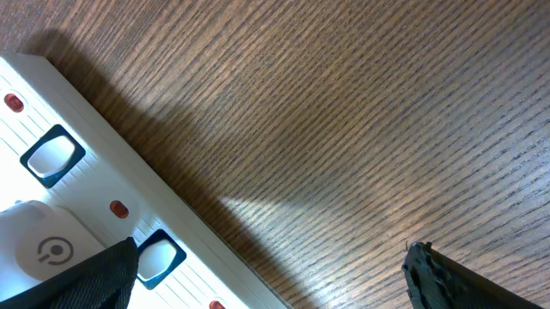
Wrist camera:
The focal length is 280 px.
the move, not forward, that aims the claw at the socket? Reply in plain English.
Move 6.6 cm to the left and 1.8 cm up to align with the socket.
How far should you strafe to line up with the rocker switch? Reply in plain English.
Roughly 4.3 cm to the left.
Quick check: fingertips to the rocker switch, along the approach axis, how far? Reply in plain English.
About 0.9 cm along the axis.
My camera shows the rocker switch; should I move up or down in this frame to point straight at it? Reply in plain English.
Down from the camera's view.
